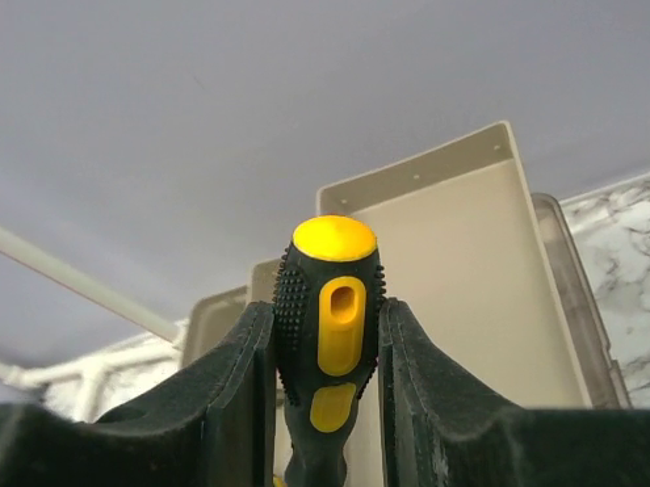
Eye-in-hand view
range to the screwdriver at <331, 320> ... 127 mm
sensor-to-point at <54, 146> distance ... 537 mm
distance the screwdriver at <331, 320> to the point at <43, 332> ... 858 mm
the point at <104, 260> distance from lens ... 700 mm
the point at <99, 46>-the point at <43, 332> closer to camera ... the point at <99, 46>
